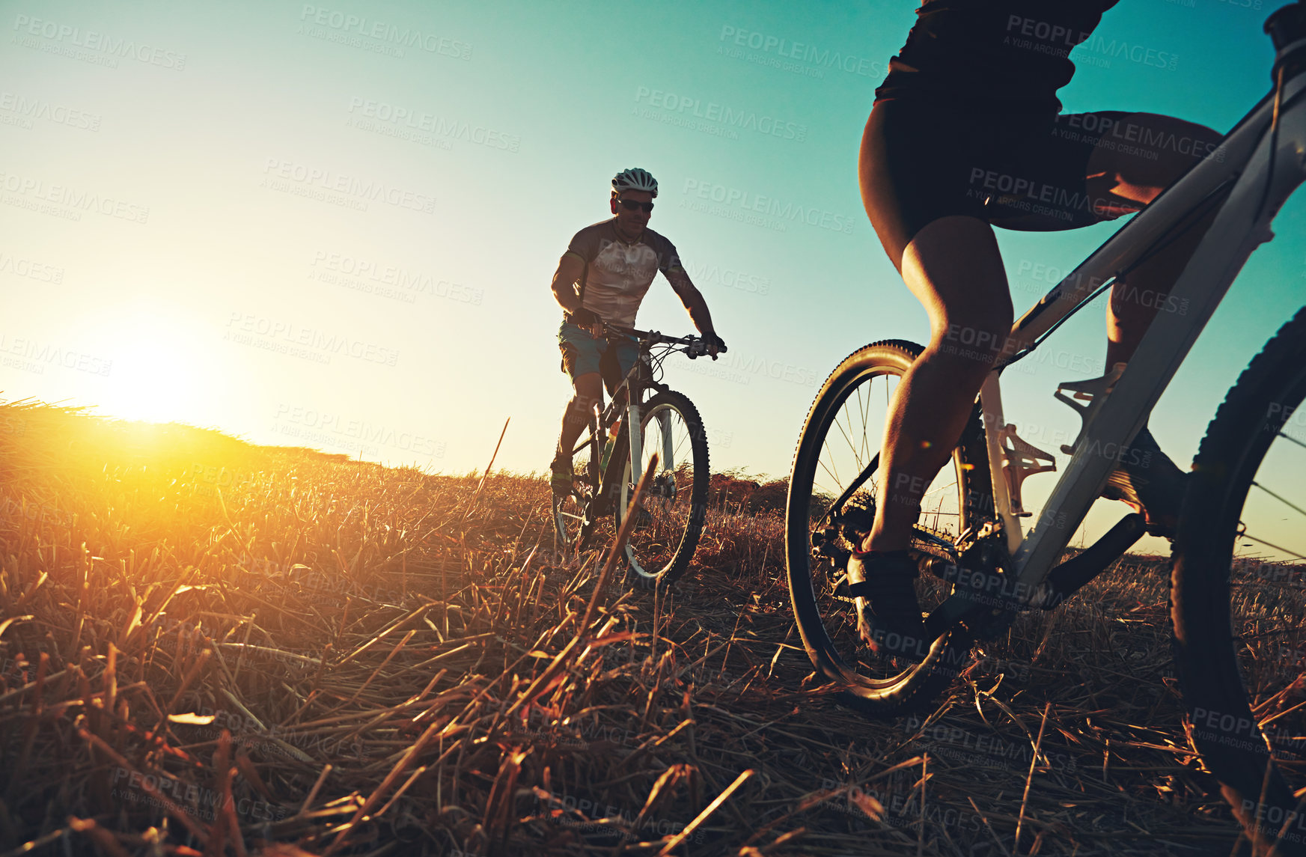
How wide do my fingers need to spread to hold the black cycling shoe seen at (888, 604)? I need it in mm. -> 99
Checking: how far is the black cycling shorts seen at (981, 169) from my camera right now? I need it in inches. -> 46.3
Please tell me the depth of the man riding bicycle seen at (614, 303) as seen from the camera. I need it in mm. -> 2793
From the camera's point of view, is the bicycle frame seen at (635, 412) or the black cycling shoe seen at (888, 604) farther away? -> bicycle frame
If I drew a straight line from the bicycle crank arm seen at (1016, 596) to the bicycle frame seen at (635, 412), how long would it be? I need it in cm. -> 141.4
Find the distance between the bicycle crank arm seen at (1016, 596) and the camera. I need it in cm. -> 104.9
